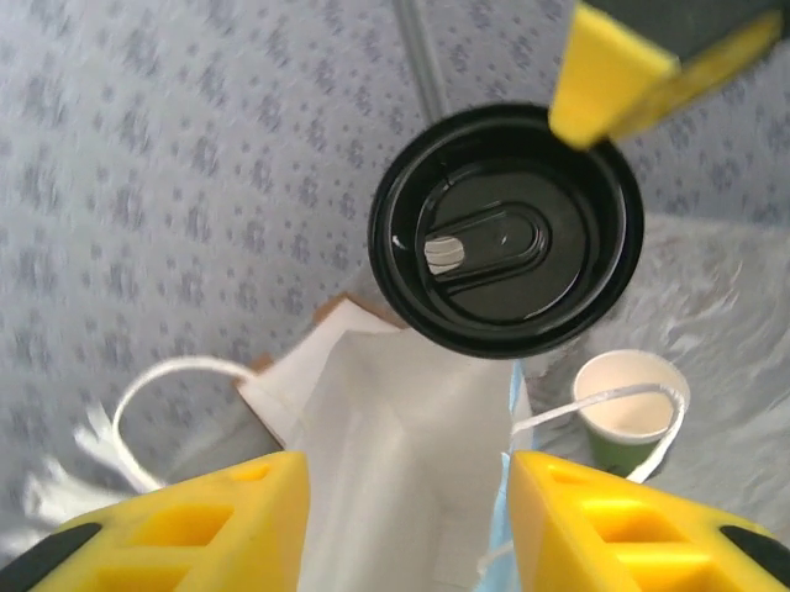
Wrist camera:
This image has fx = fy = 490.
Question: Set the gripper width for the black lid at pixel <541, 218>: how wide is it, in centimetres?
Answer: approximately 8.9 cm

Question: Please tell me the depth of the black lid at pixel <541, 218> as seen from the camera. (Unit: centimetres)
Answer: approximately 17.2 cm

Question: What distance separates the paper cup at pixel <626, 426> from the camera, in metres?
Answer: approximately 0.398 m

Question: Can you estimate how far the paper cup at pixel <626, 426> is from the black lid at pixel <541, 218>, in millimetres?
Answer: approximately 297 mm

